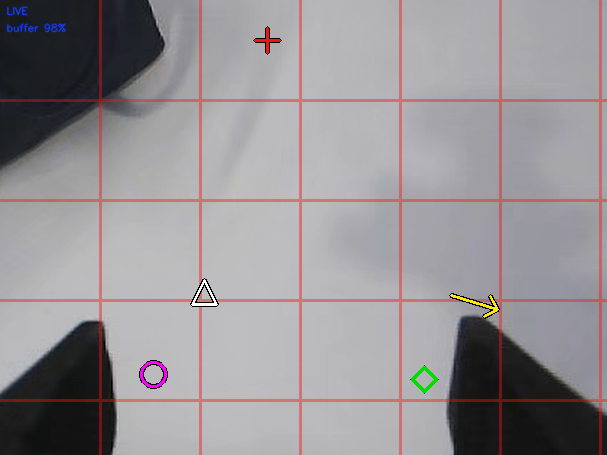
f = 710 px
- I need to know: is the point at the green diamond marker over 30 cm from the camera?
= yes
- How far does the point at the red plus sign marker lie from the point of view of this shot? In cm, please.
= 61.7
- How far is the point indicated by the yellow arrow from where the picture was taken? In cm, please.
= 51.3
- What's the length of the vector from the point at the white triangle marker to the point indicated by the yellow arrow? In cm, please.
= 21.0
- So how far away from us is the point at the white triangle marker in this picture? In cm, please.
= 50.0
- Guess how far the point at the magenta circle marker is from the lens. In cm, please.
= 47.0
